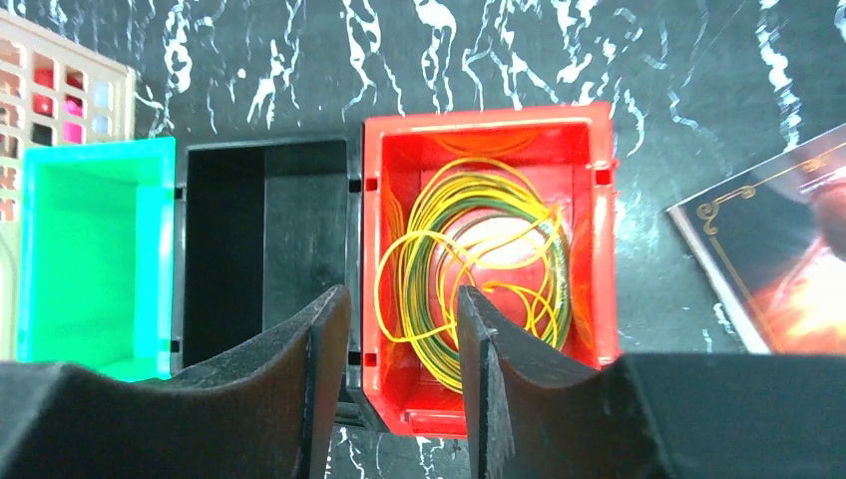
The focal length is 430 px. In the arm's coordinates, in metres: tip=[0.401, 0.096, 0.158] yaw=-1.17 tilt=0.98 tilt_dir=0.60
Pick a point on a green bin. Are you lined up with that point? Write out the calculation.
Green bin: at (95, 314)
Where the gripper would land if lowered vertically: (469, 285)
Gap right in the picture ≈ -0.274 m
Gap up in the picture ≈ -0.022 m
Picture right, in the arm's axes = (cos(yaw), sin(yaw)) = (cos(-1.17), sin(-1.17)) = (0.390, -0.921)
Picture up, in the arm's axes = (-sin(yaw), cos(yaw)) = (0.921, 0.390)
Move = gap right · picture right + gap up · picture up = -0.274 · (0.390, -0.921) + (-0.022) · (0.921, 0.390) = (-0.127, 0.244) m
Target = tip + move = (0.401, 0.096) + (-0.127, 0.244) = (0.274, 0.340) m
Length of the move = √((-0.127)² + 0.244²) = 0.275 m
Lined up (within 0.02 m)? 0.275 ≥ 0.02, so no
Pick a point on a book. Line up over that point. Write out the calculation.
Book: at (762, 225)
Where the gripper would land if lowered vertically: (469, 285)
Gap right in the picture ≈ 0.165 m
Gap up in the picture ≈ 0.032 m
Picture right, in the arm's axes = (cos(yaw), sin(yaw)) = (cos(-1.17), sin(-1.17)) = (0.390, -0.921)
Picture up, in the arm's axes = (-sin(yaw), cos(yaw)) = (0.921, 0.390)
Move = gap right · picture right + gap up · picture up = 0.165 · (0.390, -0.921) + 0.032 · (0.921, 0.390) = (0.094, -0.139) m
Target = tip + move = (0.401, 0.096) + (0.094, -0.139) = (0.495, -0.043) m
Length of the move = √(0.094² + (-0.139)²) = 0.168 m
Lined up before moving (within 0.02 m)? 0.168 ≥ 0.02, so no
